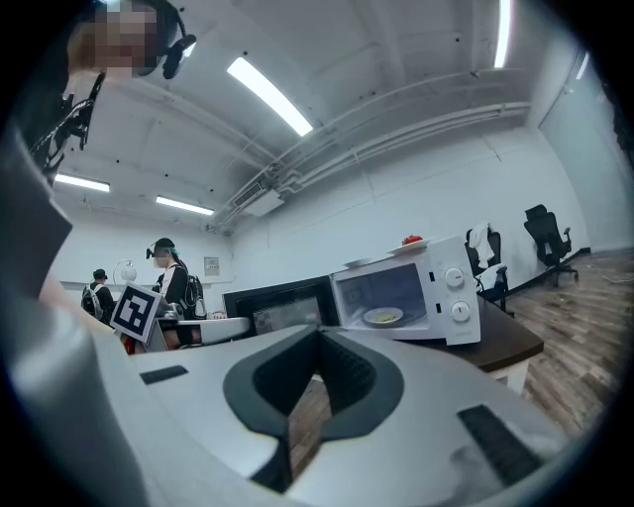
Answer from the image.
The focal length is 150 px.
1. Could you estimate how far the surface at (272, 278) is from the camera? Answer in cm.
Roughly 336.5 cm.
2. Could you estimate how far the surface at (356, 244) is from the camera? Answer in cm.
Roughly 243.7 cm.
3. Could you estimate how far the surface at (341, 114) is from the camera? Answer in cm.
Roughly 156.8 cm.
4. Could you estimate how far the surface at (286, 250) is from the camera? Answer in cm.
Roughly 319.4 cm.
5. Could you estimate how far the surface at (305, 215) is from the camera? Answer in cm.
Roughly 300.4 cm.
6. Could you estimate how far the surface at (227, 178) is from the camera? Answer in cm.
Roughly 268.8 cm.
